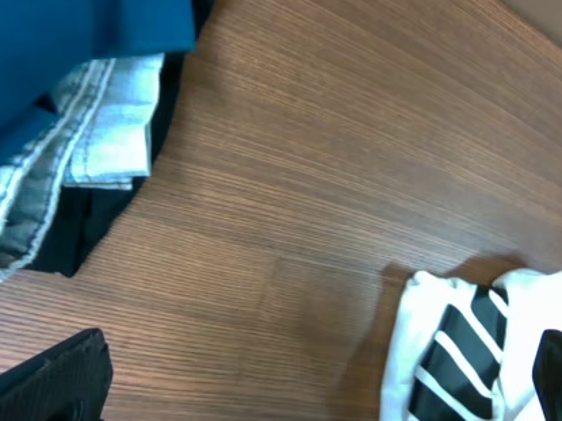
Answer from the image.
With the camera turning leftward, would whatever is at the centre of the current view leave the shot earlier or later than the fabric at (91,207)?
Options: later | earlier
earlier
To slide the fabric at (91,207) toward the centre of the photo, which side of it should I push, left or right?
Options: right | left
left
